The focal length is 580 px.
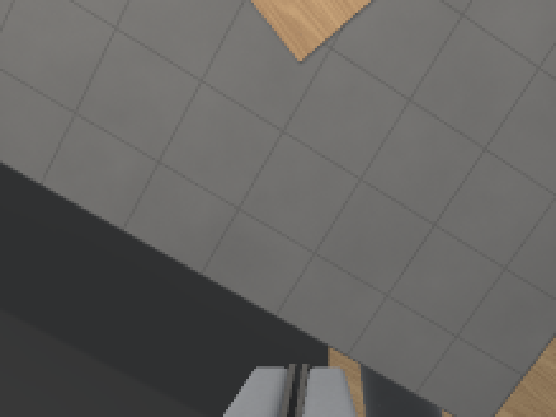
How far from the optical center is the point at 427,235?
38.6 centimetres

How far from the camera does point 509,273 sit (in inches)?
15.18

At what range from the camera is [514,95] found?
365 millimetres

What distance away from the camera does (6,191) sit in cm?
98.2

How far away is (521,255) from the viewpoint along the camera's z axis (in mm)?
383

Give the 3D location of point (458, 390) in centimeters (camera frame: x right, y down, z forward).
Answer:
(13.3, 13.4, 40.4)

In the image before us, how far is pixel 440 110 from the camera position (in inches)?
14.62

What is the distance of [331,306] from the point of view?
401mm

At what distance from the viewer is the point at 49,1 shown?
383 millimetres

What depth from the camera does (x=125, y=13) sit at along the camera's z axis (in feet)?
1.245
